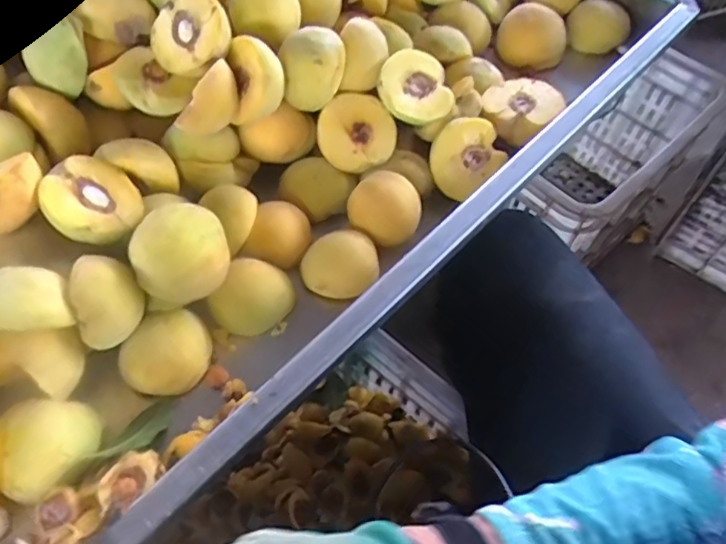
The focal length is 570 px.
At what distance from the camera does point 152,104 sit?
0.442 metres

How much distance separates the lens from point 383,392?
627 mm

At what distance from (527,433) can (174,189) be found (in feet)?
1.140

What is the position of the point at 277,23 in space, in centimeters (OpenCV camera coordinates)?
(-7.2, -21.1, 48.4)

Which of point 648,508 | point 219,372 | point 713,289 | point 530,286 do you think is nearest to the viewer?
point 648,508

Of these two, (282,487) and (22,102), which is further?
(282,487)

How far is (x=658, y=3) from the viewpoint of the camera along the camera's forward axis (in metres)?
0.615

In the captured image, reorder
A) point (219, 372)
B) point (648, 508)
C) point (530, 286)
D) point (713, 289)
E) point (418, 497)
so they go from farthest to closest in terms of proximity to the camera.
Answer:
1. point (713, 289)
2. point (418, 497)
3. point (530, 286)
4. point (219, 372)
5. point (648, 508)

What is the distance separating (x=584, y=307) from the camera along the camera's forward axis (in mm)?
433

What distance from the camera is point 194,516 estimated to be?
1.912ft

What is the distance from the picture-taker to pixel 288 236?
45.0 centimetres

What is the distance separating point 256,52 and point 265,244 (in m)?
0.147

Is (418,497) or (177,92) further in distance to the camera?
(418,497)

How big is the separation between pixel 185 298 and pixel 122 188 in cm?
10.0

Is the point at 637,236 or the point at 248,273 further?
the point at 637,236

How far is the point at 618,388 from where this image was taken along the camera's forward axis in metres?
0.414

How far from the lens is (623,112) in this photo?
0.917 m

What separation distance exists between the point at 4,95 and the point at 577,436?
523 mm

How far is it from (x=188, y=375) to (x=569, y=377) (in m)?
0.282

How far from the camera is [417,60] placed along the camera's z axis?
495 mm

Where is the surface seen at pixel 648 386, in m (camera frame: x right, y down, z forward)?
(0.205, 0.082, 0.411)

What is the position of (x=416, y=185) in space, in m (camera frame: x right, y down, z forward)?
(0.045, -0.072, 0.479)

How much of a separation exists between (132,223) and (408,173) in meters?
0.221
